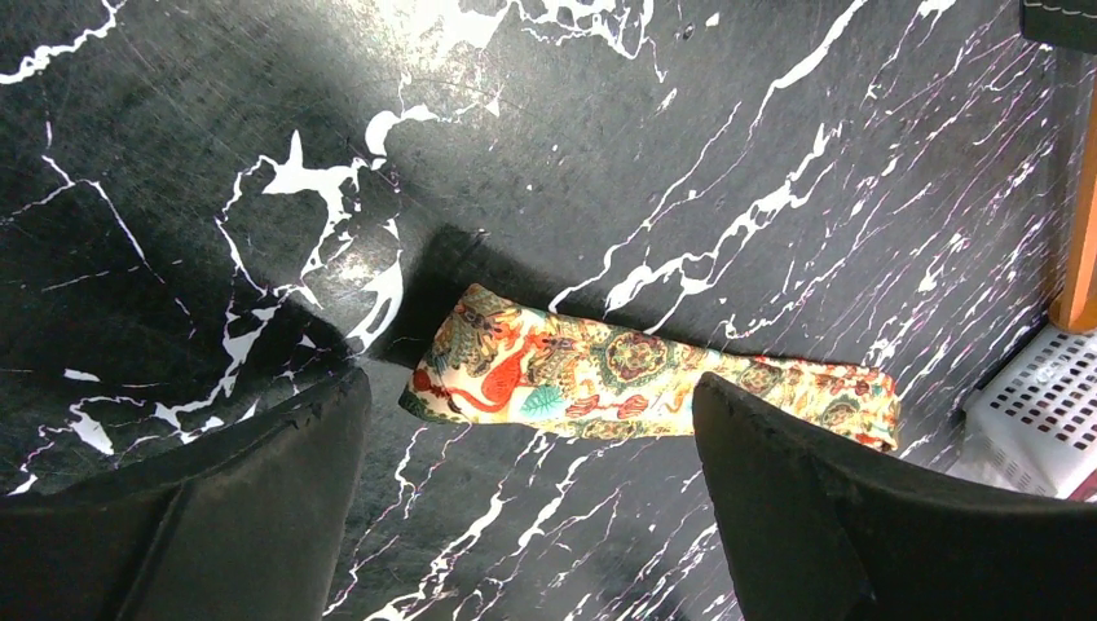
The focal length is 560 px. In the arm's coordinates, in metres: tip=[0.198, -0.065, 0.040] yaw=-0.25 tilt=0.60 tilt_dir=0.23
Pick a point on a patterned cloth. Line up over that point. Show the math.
Patterned cloth: pixel (569, 375)
Where the gripper would land: (513, 364)
Gap right in the image ≈ 0.020 m
Gap up in the image ≈ -0.013 m
Image right, in the arm's axes = (cos(yaw), sin(yaw)) = (cos(-0.25), sin(-0.25)) = (0.969, -0.247)
Image up, in the arm's axes = (-sin(yaw), cos(yaw)) = (0.247, 0.969)
Move = gap right × image right + gap up × image up = 0.020 × (0.969, -0.247) + (-0.013) × (0.247, 0.969) = (0.016, -0.018) m
Goal = tip + move = (0.198, -0.065) + (0.016, -0.018) = (0.214, -0.083) m
Length of the move = √(0.016² + (-0.018)²) = 0.024 m
Lined up to begin with (within 0.02 m)? 0.024 ≥ 0.02, so no
